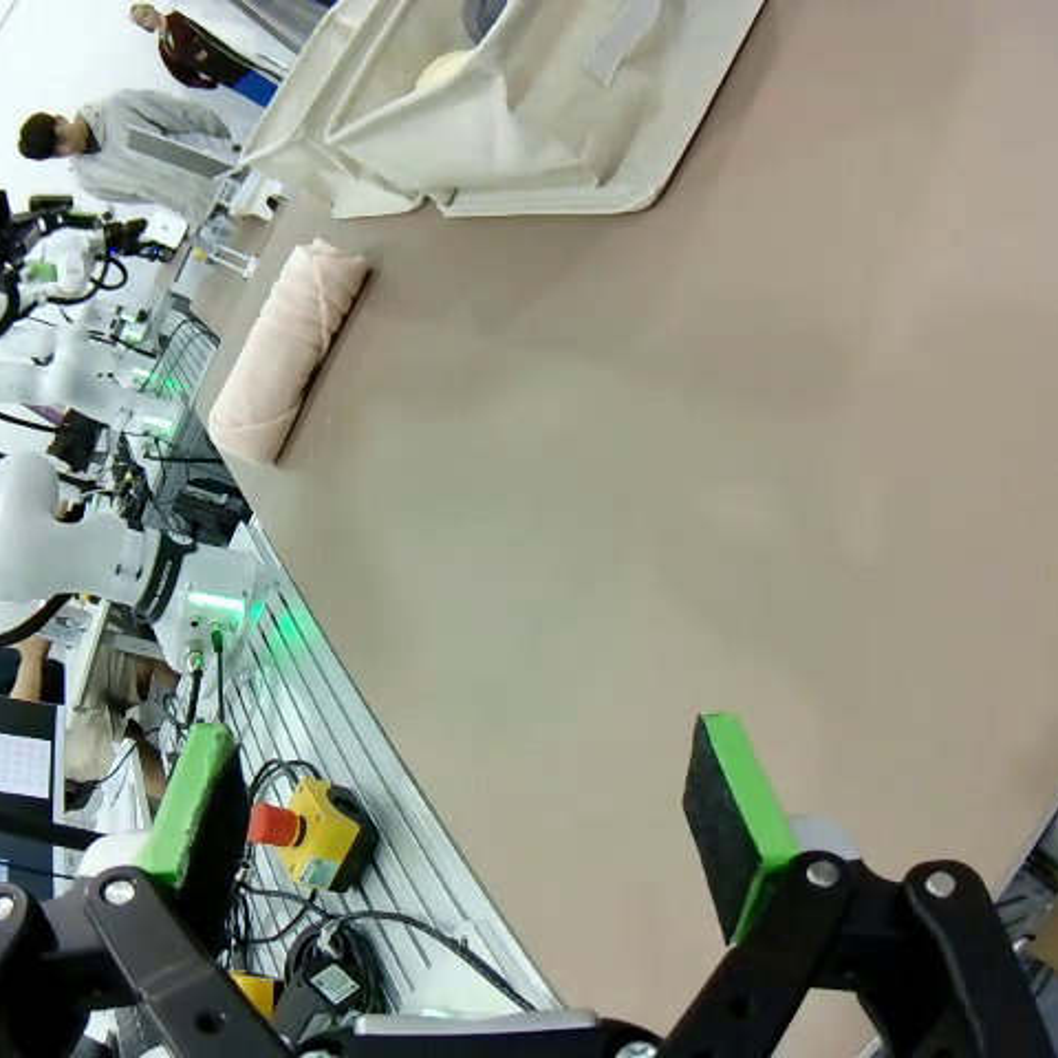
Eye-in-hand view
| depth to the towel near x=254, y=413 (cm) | 71 |
